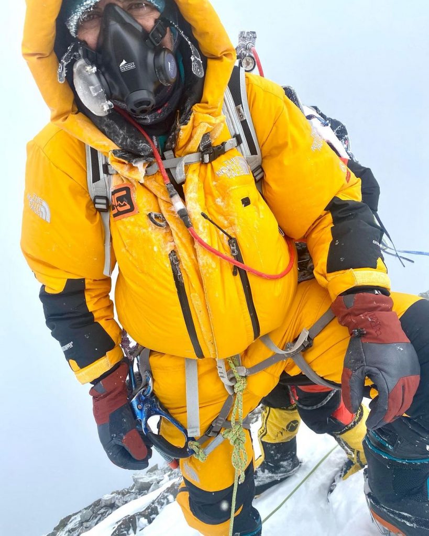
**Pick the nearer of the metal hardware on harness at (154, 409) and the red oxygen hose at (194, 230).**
The red oxygen hose.

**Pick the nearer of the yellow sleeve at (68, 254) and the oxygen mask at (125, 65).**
The oxygen mask.

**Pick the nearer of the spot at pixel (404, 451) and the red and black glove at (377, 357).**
The red and black glove at (377, 357).

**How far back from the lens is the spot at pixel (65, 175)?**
Around 82.6 cm.

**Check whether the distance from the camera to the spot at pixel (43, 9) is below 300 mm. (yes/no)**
No.

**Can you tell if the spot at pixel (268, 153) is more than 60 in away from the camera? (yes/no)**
No.

